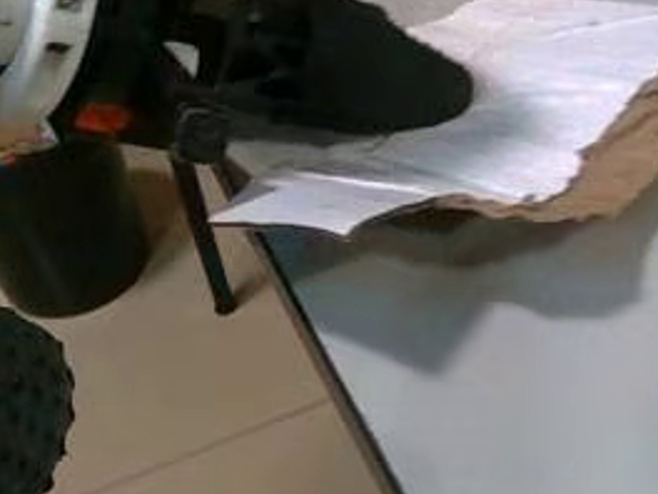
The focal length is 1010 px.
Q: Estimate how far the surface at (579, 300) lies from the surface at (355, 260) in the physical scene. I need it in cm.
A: ~4.9 centimeters.
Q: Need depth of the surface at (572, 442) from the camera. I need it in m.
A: ~0.180 meters.
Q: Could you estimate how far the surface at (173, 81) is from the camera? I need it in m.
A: ~0.209 meters.
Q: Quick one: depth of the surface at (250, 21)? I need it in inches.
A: ~8.3 inches.
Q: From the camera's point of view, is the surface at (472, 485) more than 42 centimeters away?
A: No.
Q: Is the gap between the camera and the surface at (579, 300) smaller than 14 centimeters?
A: No.
